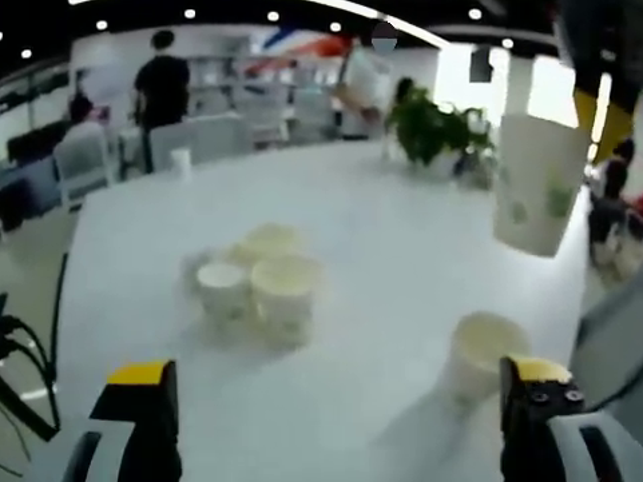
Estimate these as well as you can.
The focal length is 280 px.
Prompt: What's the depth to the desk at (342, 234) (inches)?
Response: 21.1 in

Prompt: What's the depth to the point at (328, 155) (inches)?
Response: 44.5 in

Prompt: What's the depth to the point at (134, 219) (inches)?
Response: 22.5 in

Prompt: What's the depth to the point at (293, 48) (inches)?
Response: 184.7 in

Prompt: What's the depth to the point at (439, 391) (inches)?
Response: 9.6 in

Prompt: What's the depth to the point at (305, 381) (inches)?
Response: 10.3 in

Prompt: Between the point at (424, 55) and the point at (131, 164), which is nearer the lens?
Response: The point at (131, 164)

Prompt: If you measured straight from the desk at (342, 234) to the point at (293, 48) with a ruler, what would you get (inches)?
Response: 222.7 in

